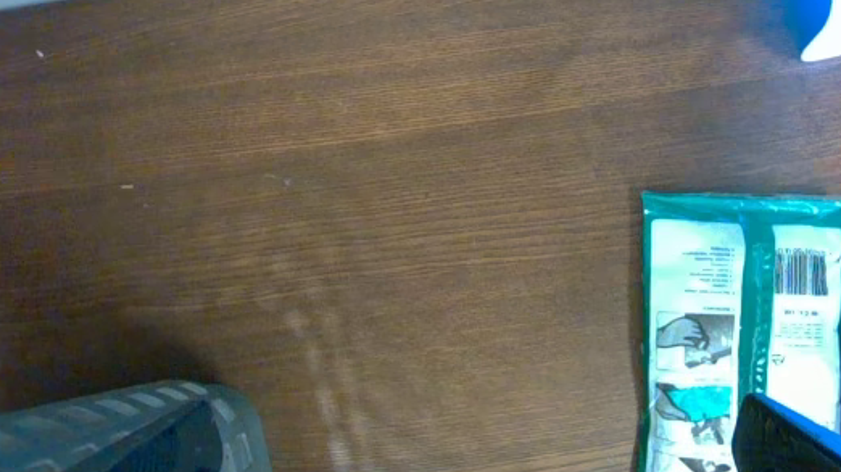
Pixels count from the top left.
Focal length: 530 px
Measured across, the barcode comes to 3.4 cm.
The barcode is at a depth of 34.5 cm.
